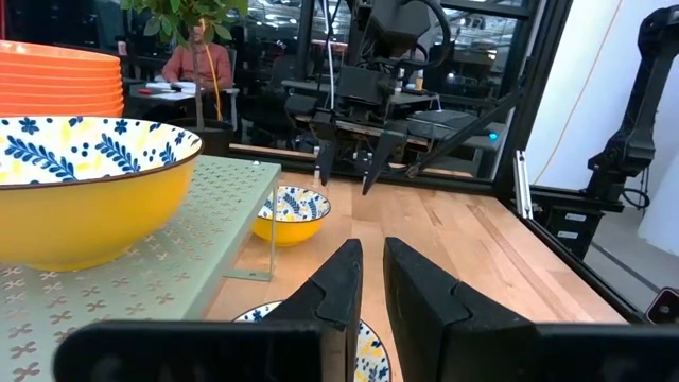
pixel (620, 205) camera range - 72.7 cm
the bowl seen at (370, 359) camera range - 24.6 cm
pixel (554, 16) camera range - 61.8 cm
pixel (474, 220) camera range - 64.7 cm
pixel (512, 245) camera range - 56.9 cm
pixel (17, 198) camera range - 12.5 cm
